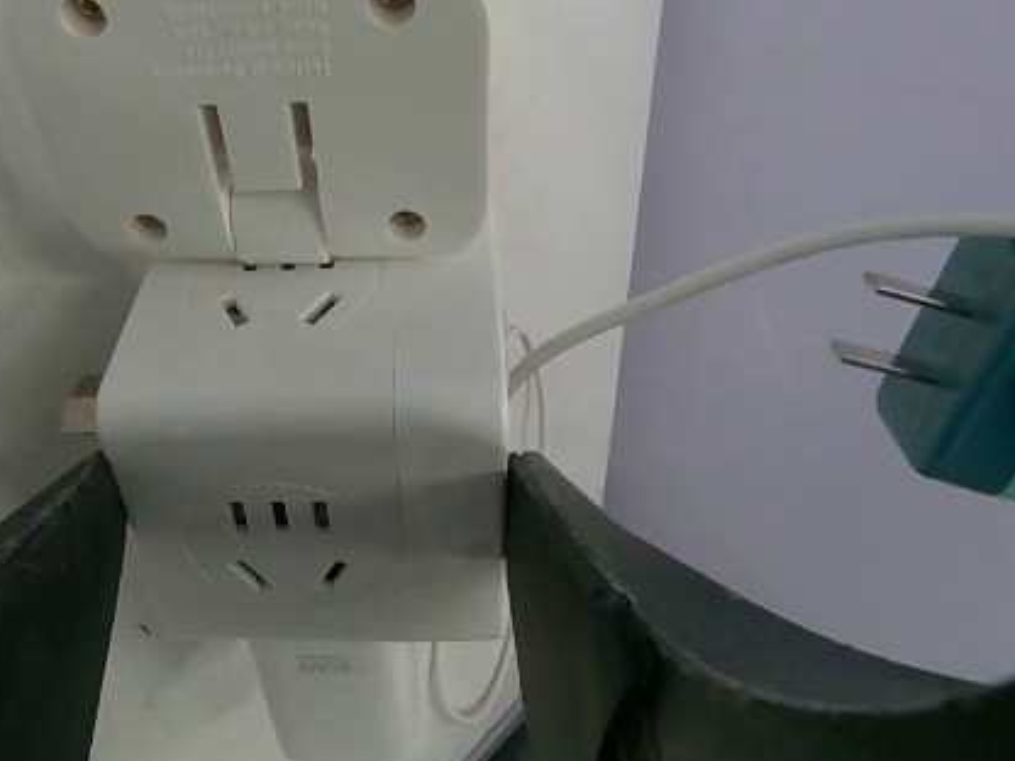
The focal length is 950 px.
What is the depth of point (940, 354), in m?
0.17
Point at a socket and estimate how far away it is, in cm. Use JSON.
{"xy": [308, 459], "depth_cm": 13.5}
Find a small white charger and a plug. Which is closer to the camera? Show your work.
Small white charger: at (335, 703), depth: about 18.8 cm
Plug: at (989, 369), depth: about 15.5 cm
Comparison: 15.5 < 18.8
Closer to the camera: plug
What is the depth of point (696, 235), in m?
0.68
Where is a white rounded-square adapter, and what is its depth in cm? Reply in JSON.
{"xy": [252, 67], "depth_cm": 12.2}
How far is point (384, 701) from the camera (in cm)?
18.8
